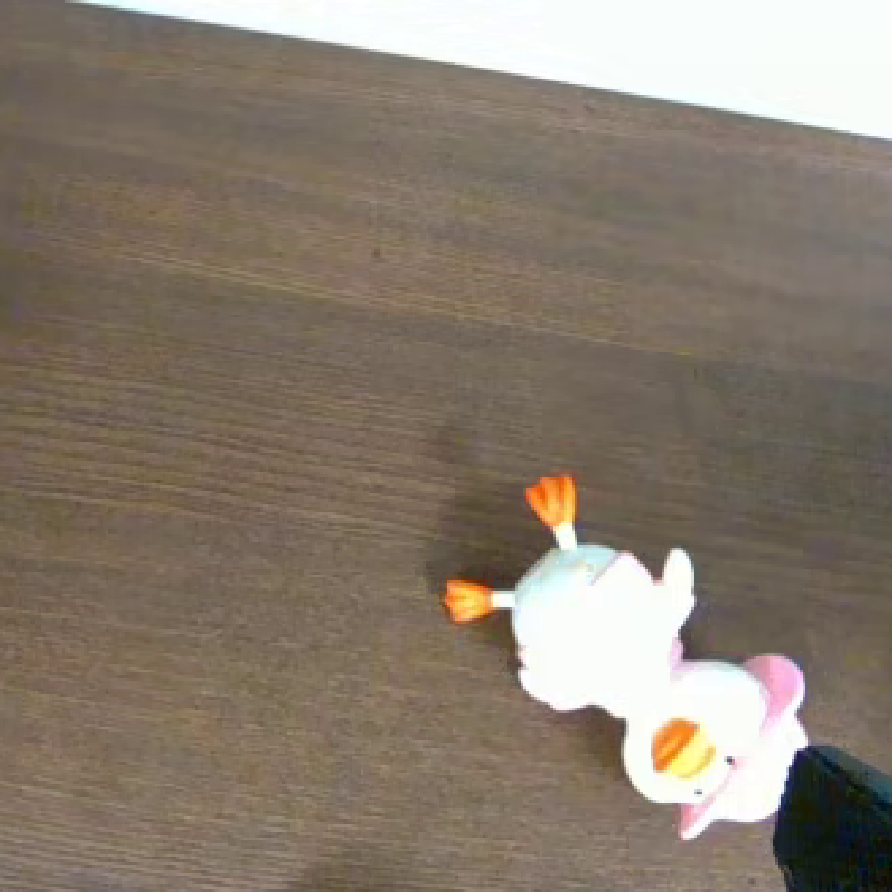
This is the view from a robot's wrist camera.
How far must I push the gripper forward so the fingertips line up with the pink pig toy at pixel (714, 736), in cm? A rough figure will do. around 14 cm
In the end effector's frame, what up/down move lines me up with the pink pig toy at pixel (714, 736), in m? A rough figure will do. down by 0.11 m
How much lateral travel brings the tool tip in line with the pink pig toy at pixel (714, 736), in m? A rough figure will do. right by 0.11 m
